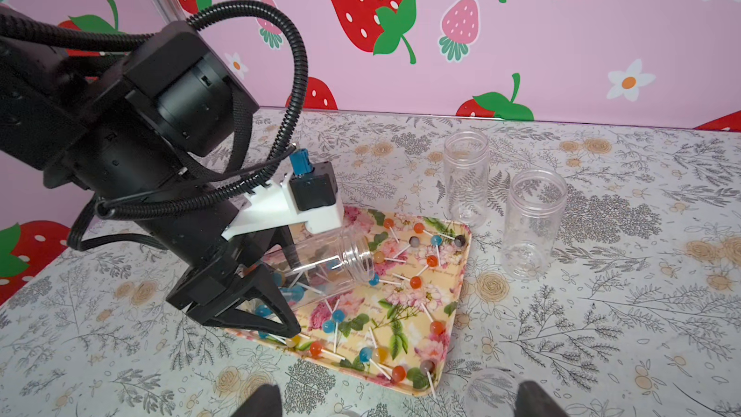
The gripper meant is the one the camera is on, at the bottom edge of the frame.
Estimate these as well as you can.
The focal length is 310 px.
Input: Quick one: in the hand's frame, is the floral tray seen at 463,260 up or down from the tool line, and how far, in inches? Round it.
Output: Go 5 inches down.
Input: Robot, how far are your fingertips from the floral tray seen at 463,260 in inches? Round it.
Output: Something like 12 inches.
